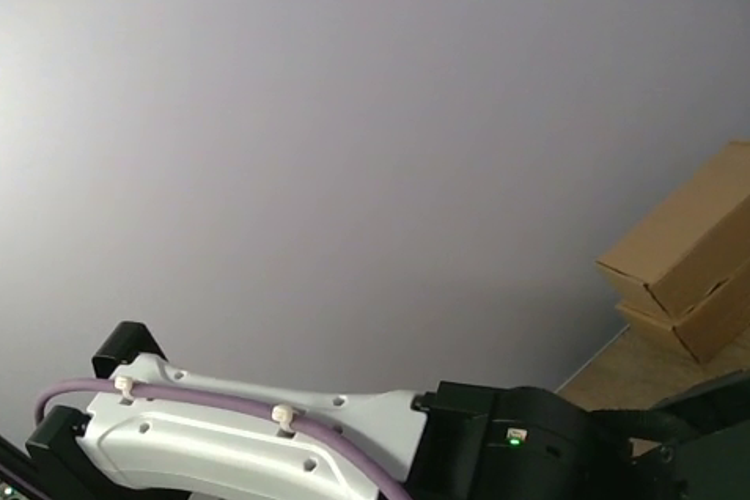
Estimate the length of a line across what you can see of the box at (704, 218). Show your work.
Actual size ≈ 10.2 cm
Edges: (679, 189), (745, 265)
Size in the image = √((745 - 679)² + (265 - 189)²) = 101 px
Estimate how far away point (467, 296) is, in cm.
74.8
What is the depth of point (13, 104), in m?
0.620
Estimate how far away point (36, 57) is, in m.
0.609
